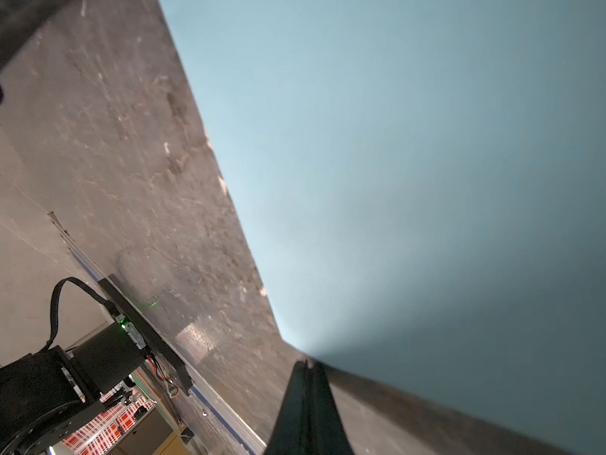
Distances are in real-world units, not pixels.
dist the spot at (174, 185) to the spot at (62, 308): 25 inches
the spot at (7, 230) depth from viewpoint: 18 inches
the spot at (62, 308) vs the spot at (174, 185) depth delta: 17 inches
estimated depth of the spot at (384, 387): 3 inches
direct distance the spot at (341, 438)–the spot at (384, 387): 1 inch
